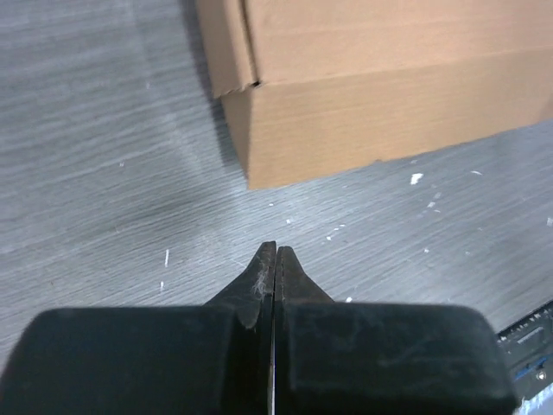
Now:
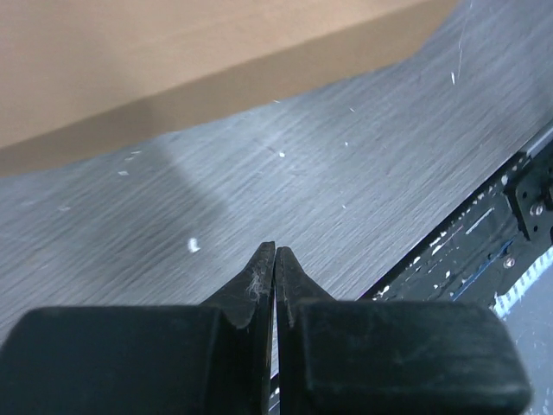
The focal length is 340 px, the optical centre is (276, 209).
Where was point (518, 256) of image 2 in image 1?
[548, 371]
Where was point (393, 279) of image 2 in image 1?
hidden
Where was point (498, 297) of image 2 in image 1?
[524, 401]
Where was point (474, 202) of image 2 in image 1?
[531, 319]
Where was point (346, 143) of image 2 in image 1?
[466, 253]
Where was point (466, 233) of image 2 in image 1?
[517, 342]
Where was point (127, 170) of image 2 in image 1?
[331, 237]
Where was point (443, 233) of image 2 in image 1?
[503, 338]
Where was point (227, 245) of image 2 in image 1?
hidden
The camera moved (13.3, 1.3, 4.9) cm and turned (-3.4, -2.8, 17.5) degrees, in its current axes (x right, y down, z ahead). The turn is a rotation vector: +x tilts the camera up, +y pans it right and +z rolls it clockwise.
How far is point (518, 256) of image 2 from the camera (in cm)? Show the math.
In image 1: (548, 371)
Lens distortion: small
Without the rotation = (548, 371) rotated by (3.4, 2.8, -17.5) degrees = (605, 261)
Parallax in x = 605 - 518 = 87 px
Pixels from centre = 605 - 276 = 329 px
Depth = (focal length · move right - pixels from centre · move ahead) / parallax = (340 · 13.3 - 329 · 4.9) / 87 = (4522 - 1612.1) / 87 = 2909.9 / 87 = 33.4 cm
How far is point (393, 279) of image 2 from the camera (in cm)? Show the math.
In image 1: hidden, so can't triangulate
Depth by eye ≈ 27.2 cm
